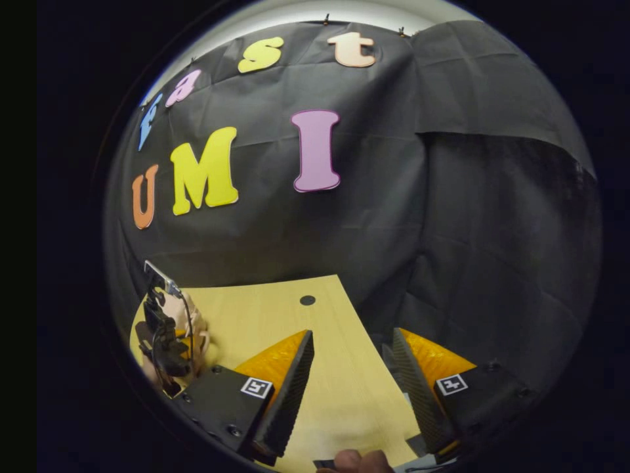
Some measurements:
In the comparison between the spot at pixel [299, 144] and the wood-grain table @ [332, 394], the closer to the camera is the wood-grain table @ [332, 394].
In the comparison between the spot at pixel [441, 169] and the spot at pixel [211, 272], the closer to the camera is the spot at pixel [441, 169].
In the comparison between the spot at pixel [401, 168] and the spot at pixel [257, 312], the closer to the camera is the spot at pixel [257, 312].
